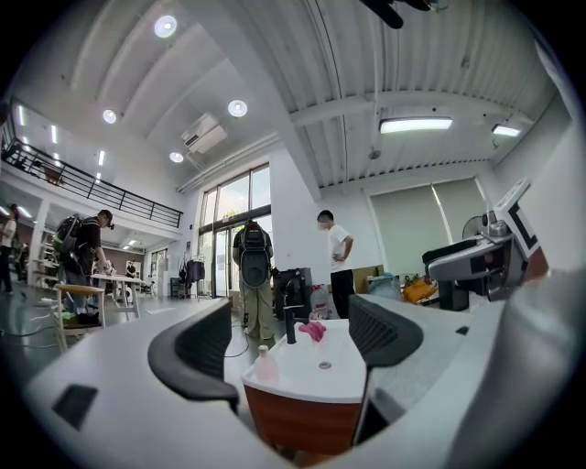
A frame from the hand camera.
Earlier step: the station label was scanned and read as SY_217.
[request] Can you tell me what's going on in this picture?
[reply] A fisheye view from a gripper shows a white sink with a dark faucet and a pink cloth, in a bright, high-ceilinged room where several people are standing.
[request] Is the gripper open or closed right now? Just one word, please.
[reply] Open
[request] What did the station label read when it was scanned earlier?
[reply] SY_217
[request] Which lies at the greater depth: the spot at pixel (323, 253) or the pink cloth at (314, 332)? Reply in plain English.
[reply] The spot at pixel (323, 253), it's more distant.
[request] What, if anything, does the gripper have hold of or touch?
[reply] Nothing
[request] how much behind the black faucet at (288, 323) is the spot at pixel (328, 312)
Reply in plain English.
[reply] 4.8 feet, approximately.
